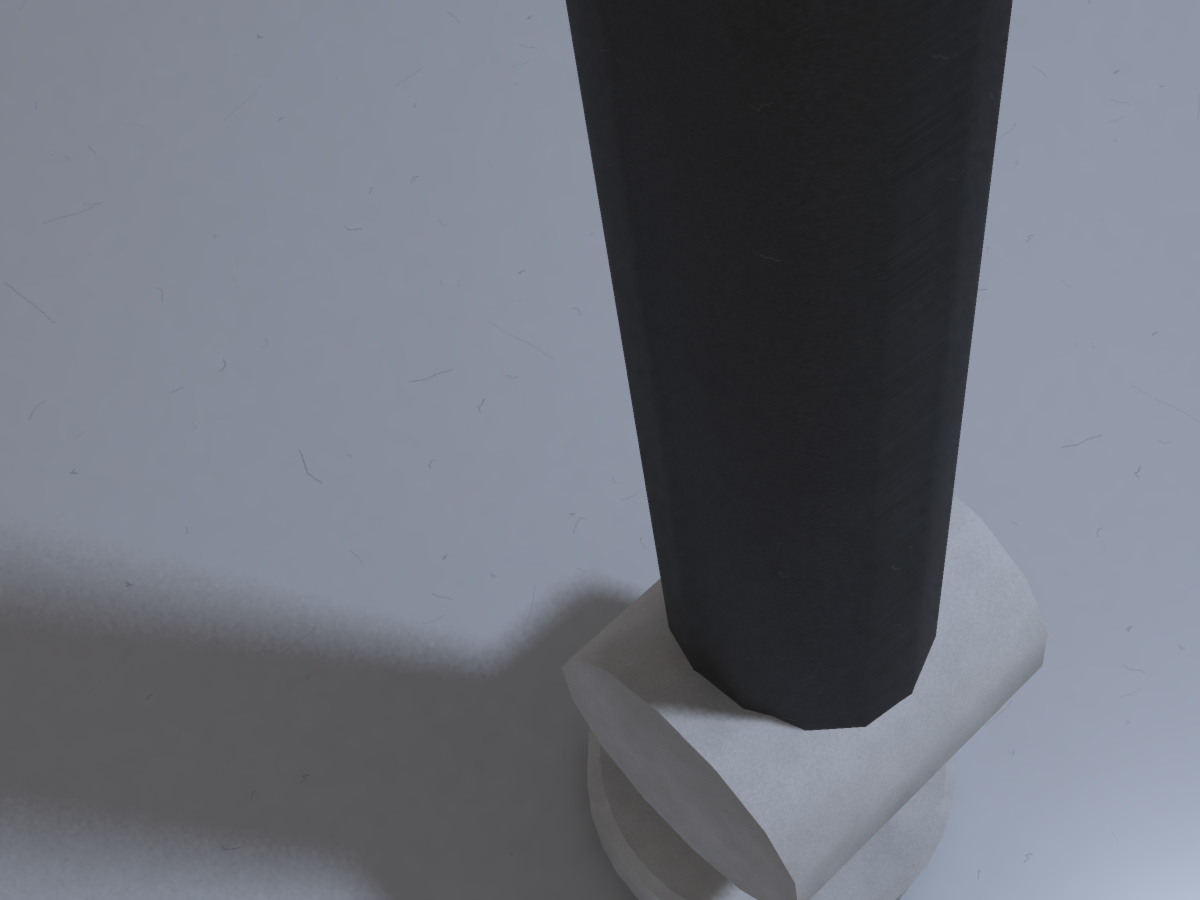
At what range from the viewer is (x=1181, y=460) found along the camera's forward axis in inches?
26.45

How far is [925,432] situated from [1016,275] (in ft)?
1.223

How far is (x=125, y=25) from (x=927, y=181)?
554 mm

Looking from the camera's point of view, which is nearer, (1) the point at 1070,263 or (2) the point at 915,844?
(2) the point at 915,844

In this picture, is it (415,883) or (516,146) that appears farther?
(516,146)

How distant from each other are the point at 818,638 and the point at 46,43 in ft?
1.630

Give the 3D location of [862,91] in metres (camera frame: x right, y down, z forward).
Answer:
(0.039, -0.053, 0.261)

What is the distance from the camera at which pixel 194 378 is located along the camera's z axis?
68.3 centimetres

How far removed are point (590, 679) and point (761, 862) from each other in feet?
0.222

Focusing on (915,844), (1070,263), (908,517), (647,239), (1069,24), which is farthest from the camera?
(1069,24)

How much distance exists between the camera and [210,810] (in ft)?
2.003

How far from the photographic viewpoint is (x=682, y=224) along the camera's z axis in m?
0.293

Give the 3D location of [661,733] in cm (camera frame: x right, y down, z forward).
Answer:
(1.6, 7.5, 46.5)

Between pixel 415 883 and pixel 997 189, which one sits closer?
pixel 415 883

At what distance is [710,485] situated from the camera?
364 mm

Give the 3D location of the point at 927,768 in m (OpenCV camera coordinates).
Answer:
(0.091, 0.088, 0.485)

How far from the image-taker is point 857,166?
0.901ft

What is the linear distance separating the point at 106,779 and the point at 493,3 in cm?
36.6

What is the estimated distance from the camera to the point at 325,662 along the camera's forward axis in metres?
0.634

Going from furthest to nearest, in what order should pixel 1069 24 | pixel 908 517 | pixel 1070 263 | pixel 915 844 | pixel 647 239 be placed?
pixel 1069 24 > pixel 1070 263 > pixel 915 844 > pixel 908 517 > pixel 647 239

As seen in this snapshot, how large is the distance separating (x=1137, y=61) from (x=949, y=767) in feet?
1.116

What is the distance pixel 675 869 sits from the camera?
56.8 centimetres

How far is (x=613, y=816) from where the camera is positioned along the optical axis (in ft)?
1.888
